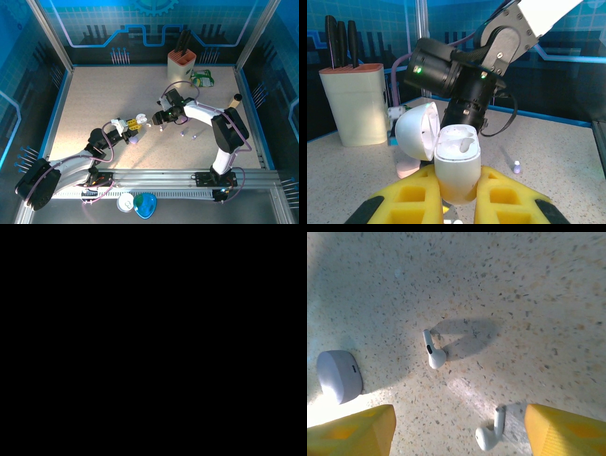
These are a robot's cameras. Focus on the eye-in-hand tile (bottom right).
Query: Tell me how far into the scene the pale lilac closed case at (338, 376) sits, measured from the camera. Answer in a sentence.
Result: Measured from the camera, the pale lilac closed case at (338, 376) is 18.1 centimeters away.
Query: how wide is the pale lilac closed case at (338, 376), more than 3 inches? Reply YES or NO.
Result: NO
